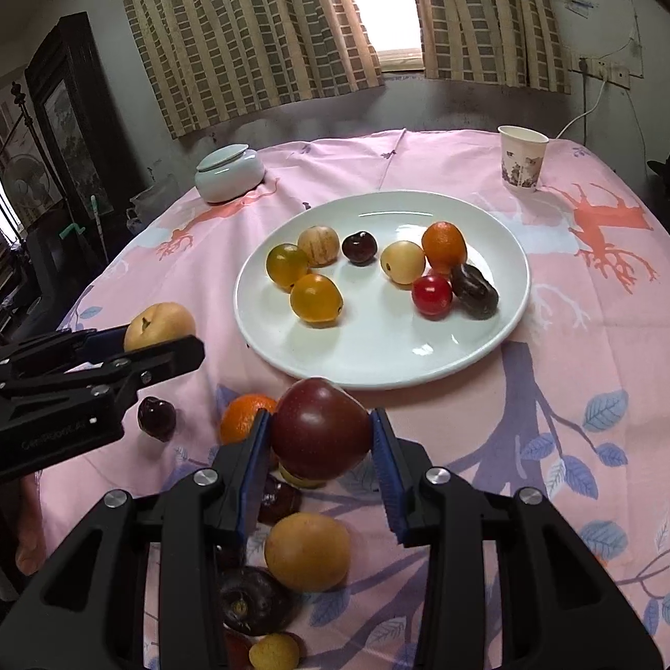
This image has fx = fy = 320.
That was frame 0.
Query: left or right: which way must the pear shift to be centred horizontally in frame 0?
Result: right
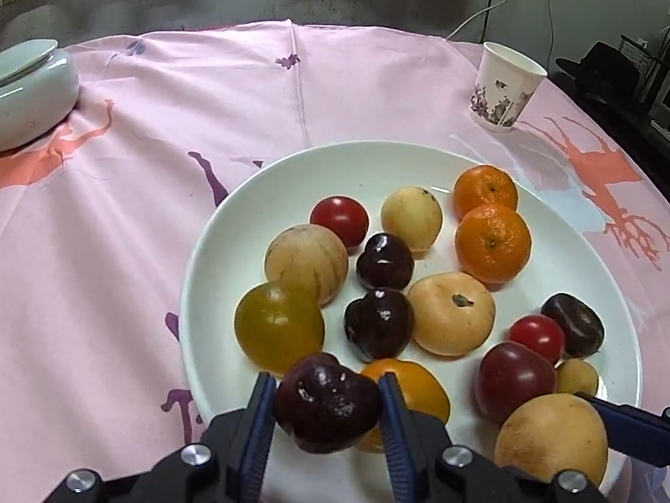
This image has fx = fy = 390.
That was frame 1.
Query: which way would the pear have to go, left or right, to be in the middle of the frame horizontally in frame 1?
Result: left
